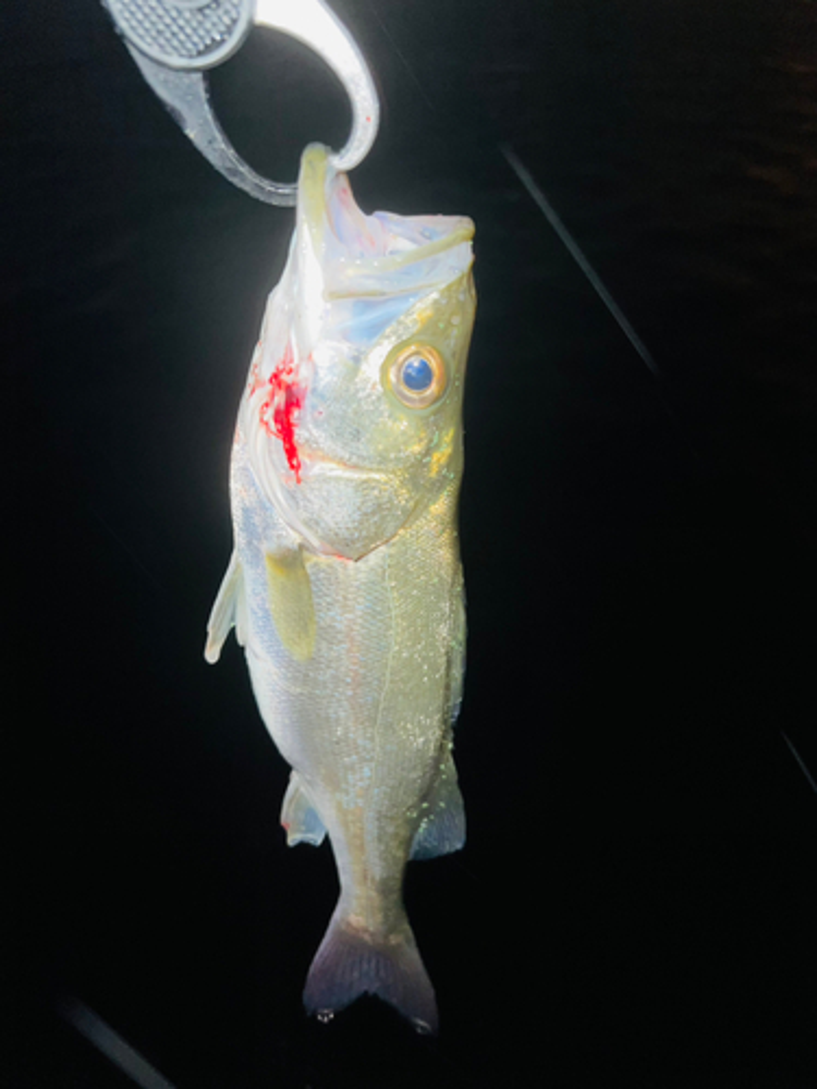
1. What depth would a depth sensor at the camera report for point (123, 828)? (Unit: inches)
14.7 inches
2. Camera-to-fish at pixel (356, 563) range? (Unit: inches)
9.9 inches
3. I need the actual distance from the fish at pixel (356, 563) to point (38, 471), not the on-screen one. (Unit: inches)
7.1 inches
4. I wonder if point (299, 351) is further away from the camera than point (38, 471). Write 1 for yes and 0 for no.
0
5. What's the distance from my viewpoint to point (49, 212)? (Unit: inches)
13.7 inches
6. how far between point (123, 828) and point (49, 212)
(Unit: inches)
12.5 inches
